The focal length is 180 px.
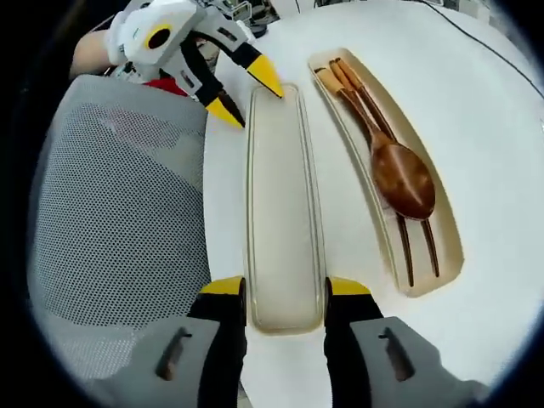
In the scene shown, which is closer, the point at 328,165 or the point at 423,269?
the point at 423,269

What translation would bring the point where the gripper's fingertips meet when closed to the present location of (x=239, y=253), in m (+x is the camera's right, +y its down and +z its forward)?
(-0.051, -0.004, 0.033)

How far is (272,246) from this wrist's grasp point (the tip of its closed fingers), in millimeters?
28

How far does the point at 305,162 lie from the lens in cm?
14.5

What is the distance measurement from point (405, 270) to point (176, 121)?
0.314 meters

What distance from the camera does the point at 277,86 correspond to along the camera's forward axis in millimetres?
153

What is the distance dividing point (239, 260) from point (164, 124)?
0.680 feet

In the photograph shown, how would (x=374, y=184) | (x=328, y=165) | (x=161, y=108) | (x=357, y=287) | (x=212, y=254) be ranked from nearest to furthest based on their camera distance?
1. (x=357, y=287)
2. (x=374, y=184)
3. (x=328, y=165)
4. (x=212, y=254)
5. (x=161, y=108)

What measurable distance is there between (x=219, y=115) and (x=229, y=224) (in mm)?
118

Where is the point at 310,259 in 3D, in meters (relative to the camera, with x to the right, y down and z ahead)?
(0.021, 0.043, 0.122)

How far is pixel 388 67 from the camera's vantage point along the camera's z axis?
0.136 metres

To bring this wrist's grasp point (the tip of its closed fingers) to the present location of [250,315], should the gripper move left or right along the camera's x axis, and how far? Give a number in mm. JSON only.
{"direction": "left", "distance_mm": 34}

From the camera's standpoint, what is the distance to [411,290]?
8.5 cm

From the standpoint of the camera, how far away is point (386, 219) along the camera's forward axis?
0.366ft

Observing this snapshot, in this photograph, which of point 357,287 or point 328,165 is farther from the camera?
point 328,165

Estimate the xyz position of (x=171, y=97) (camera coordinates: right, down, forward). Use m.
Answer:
(-0.173, -0.161, 0.211)

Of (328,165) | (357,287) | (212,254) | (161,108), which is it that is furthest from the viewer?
(161,108)

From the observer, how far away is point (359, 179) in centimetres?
13.0

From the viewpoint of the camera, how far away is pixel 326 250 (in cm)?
12.8

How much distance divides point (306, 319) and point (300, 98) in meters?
0.200

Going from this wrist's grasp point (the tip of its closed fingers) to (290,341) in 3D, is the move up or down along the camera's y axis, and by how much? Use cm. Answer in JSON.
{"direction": "down", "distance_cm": 6.8}

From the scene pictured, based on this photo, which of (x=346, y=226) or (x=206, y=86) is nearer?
(x=346, y=226)

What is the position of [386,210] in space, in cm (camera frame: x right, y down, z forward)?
(7.5, 0.8, 11.2)

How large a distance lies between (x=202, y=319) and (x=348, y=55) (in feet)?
0.812

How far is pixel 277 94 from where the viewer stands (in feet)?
0.532

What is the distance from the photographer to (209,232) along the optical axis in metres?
0.183

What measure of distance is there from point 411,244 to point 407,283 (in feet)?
0.092
